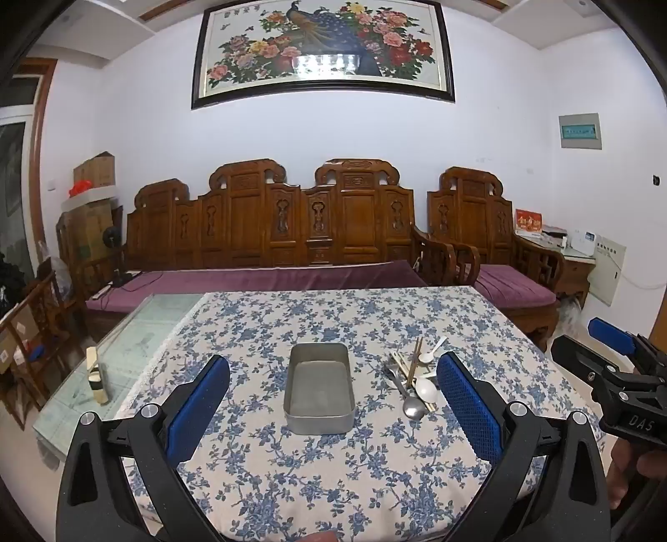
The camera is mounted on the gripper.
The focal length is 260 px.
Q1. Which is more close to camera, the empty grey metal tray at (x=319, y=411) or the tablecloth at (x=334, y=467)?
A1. The tablecloth.

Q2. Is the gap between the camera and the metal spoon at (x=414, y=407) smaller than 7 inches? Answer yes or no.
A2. No.

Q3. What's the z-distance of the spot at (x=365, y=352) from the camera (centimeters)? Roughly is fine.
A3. 61 centimeters.

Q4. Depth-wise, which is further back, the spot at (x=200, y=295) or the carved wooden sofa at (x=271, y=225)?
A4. The carved wooden sofa at (x=271, y=225).

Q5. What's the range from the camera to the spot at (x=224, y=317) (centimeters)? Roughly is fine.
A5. 76 centimeters.

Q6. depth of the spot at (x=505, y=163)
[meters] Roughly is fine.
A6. 1.42 meters.

